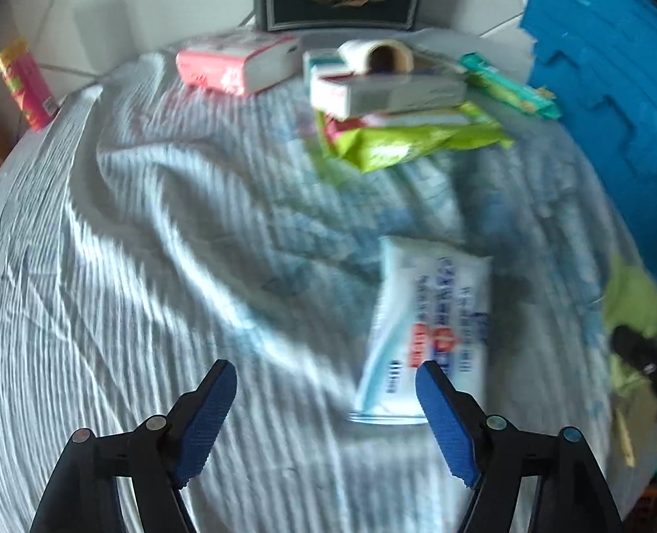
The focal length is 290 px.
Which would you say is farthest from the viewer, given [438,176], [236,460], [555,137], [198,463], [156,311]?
[555,137]

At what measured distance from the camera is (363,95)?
0.520 feet

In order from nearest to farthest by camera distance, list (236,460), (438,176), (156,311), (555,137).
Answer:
(236,460), (156,311), (438,176), (555,137)

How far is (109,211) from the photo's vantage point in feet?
0.604

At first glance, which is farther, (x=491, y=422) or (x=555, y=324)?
(x=555, y=324)

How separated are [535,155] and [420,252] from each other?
9.18 inches

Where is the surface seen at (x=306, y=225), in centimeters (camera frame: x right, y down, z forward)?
(-1.4, -2.6, 18.4)

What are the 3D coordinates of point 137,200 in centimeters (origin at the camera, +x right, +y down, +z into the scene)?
(-15.1, -5.5, 18.9)

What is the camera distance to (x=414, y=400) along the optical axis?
5.01 inches

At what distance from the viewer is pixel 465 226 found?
0.630ft

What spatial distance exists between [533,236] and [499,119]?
17.5cm

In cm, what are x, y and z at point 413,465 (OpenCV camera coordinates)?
(4.6, 10.6, 12.3)

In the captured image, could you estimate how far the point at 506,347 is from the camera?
15.4cm

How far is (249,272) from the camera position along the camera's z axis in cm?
16.8

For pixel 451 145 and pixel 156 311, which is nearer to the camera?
pixel 156 311

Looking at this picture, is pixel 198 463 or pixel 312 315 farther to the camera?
pixel 312 315

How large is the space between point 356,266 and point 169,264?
0.389 ft

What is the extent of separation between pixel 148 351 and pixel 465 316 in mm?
184

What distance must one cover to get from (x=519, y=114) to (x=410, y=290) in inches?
13.39

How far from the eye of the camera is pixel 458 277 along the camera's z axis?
152mm

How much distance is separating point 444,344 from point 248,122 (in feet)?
0.777

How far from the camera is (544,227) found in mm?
201

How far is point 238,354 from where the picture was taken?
0.480 ft
